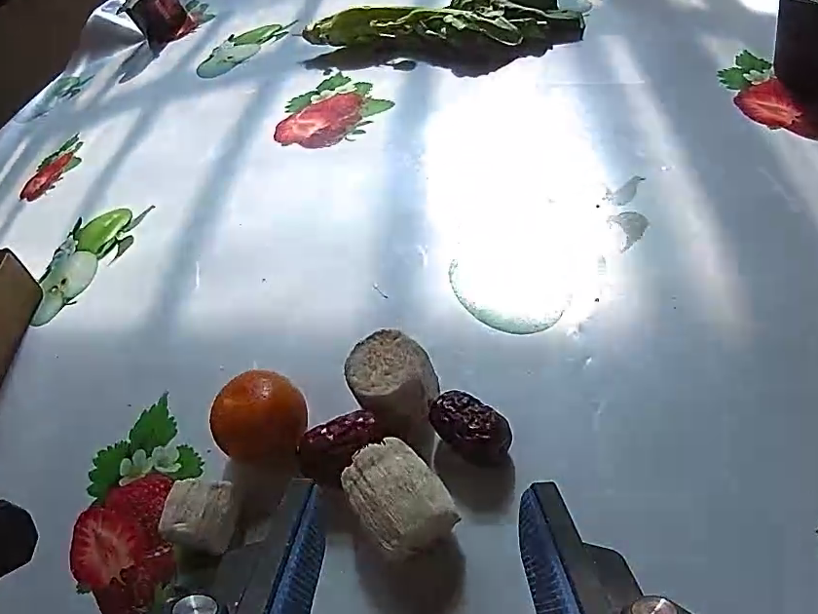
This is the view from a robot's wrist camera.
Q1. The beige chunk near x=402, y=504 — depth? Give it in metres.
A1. I'd say 0.15 m.

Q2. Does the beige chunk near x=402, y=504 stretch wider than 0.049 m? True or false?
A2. false

